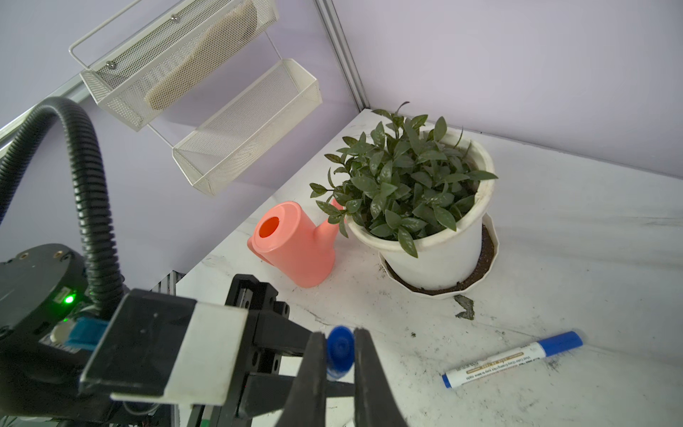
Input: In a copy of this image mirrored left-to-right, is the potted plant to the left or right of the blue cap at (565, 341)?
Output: right
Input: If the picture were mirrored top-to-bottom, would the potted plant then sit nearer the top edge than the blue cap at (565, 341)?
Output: no
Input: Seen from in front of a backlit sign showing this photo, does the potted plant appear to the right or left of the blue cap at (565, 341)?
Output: left
